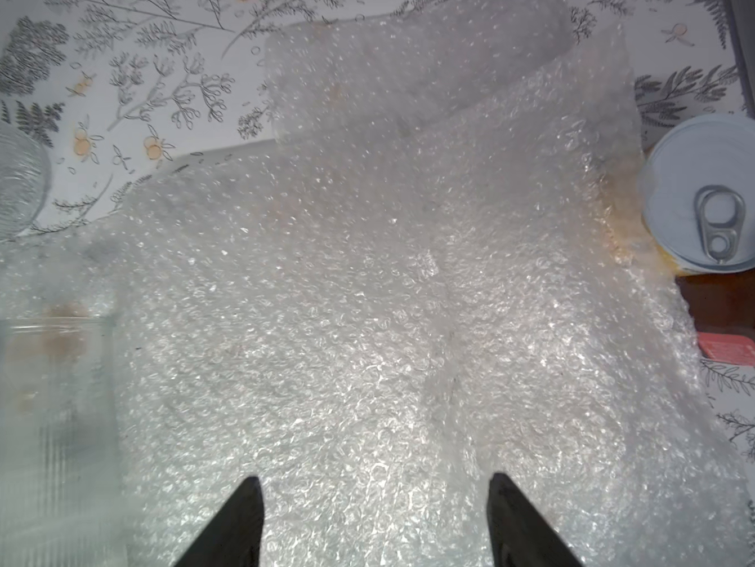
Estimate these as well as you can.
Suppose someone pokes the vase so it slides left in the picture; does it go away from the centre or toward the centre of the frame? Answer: Away from the centre
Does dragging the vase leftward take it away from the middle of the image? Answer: Yes
